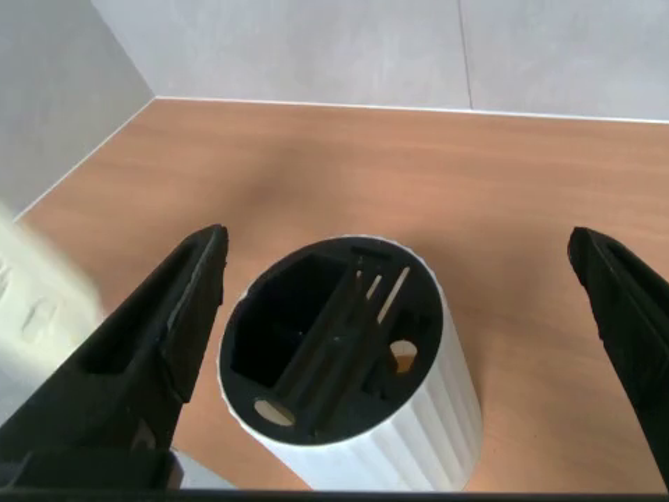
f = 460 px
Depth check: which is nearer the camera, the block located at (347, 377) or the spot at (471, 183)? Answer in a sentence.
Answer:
Out of the block located at (347, 377) and the spot at (471, 183), closest to the camera is the block located at (347, 377).
